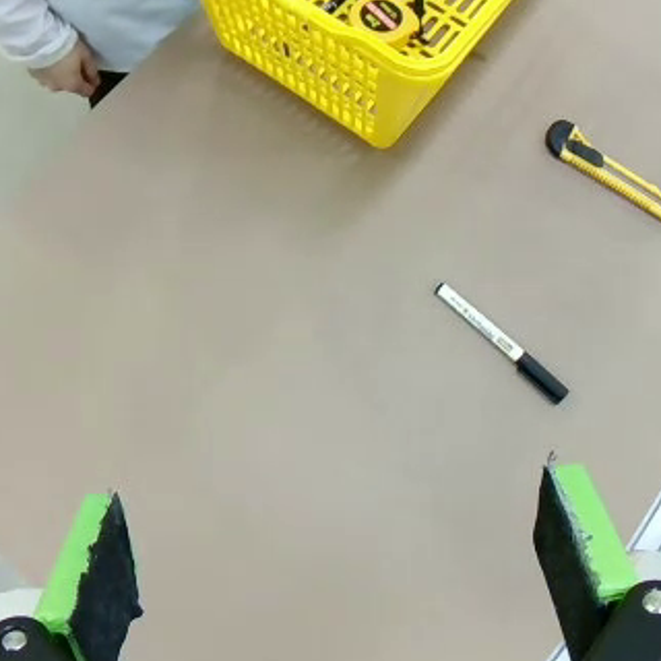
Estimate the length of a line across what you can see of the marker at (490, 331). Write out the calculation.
True span ≈ 13.7 cm
Endpoints: (440, 284), (562, 398)
Span in the image = √((562 - 440)² + (398 - 284)²) = 167 px
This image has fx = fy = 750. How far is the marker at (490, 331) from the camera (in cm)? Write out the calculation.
Distance from the camera = focal length × true span / span in the image = 750 × 13.7 / 167 = 61.5 cm
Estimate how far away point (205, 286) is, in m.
0.604
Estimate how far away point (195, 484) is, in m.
0.556
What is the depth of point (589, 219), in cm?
62.1
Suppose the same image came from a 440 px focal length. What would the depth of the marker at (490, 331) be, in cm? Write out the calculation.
Distance from the camera = focal length × true span / span in the image = 440 × 13.7 / 167 = 36.1 cm
